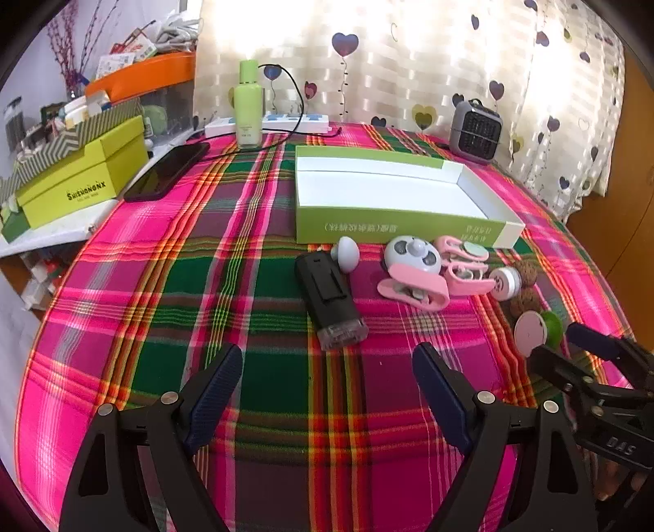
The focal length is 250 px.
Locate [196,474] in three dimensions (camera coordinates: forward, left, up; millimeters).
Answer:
(43, 33, -50)

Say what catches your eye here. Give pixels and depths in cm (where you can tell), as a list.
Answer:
- green bottle [247,104]: 30.7 cm
- lime box [82,184]
- dark phone [168,172]: 27.8 cm
- white power strip [286,122]: 41.4 cm
- plaid-covered bench [164,287]: 16.5 cm

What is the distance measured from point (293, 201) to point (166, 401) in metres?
0.22

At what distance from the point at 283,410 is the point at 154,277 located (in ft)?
0.48

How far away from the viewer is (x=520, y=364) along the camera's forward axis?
139mm

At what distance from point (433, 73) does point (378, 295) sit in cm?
65.1

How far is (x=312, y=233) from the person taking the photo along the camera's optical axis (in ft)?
0.64

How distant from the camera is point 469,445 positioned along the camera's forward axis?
52mm

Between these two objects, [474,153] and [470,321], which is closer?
[470,321]

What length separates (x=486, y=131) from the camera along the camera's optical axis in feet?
1.27

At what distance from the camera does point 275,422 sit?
0.372ft

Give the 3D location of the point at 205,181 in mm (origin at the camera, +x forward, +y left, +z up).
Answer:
(276, 154, 123)

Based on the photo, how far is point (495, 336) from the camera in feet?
0.51

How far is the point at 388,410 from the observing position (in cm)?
12.1

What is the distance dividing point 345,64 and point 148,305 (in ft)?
2.02

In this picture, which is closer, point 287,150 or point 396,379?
point 396,379

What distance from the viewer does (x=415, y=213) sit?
0.624 feet

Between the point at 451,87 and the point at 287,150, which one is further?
the point at 451,87
